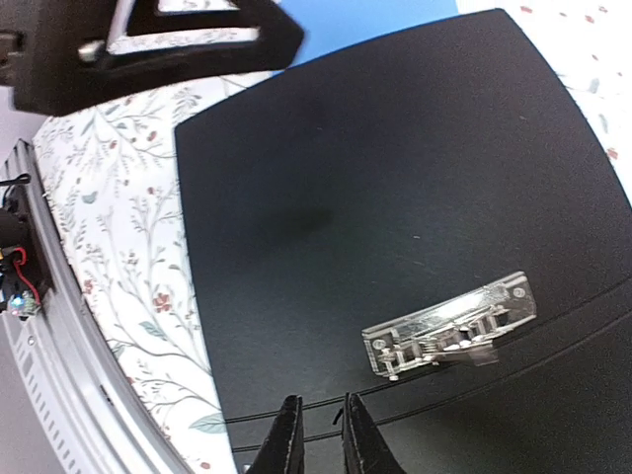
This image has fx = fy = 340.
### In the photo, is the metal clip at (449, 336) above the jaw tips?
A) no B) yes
B) yes

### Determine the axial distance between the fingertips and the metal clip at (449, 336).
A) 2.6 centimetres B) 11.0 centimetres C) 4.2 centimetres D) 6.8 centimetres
D) 6.8 centimetres

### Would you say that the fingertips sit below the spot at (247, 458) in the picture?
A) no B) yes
A) no

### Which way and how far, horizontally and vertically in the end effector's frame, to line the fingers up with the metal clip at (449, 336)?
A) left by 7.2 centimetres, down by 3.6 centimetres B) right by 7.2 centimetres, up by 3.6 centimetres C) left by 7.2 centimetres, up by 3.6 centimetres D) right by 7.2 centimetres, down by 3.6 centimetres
D) right by 7.2 centimetres, down by 3.6 centimetres

